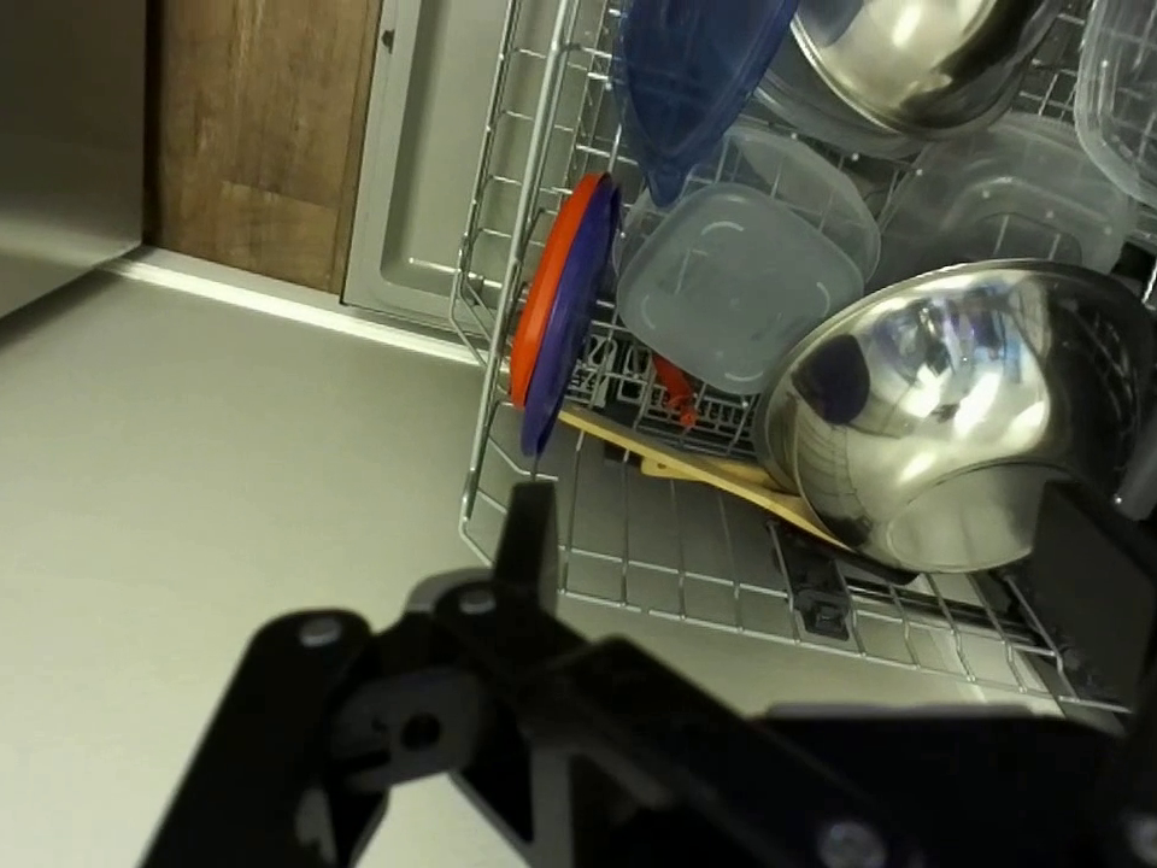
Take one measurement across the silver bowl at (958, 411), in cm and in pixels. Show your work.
Actual span ≈ 25.9 cm
Edge pixels: (817, 516), (1127, 293)
Apparent span = √((1127 - 817)² + (516 - 293)²) = 382 px
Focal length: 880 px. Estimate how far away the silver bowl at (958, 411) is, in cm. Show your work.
Depth = focal length · actual span / apparent span = 880 · 25.9 / 382 = 59.7 cm
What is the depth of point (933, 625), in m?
0.720
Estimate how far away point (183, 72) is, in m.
1.085
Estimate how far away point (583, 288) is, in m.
0.546
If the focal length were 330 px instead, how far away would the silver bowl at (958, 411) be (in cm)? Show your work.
Depth = focal length · actual span / apparent span = 330 · 25.9 / 382 = 22.4 cm
